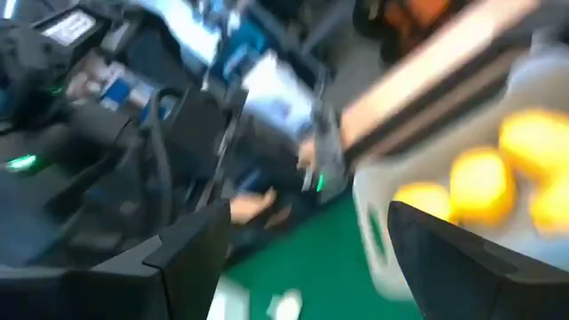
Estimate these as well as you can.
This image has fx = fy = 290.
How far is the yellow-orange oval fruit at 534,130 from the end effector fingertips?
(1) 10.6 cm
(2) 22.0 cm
(2)
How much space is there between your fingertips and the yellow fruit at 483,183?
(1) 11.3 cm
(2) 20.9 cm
(2)
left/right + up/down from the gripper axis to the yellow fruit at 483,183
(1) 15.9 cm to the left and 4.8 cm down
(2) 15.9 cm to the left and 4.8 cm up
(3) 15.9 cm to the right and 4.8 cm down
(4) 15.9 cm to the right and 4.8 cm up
(3)
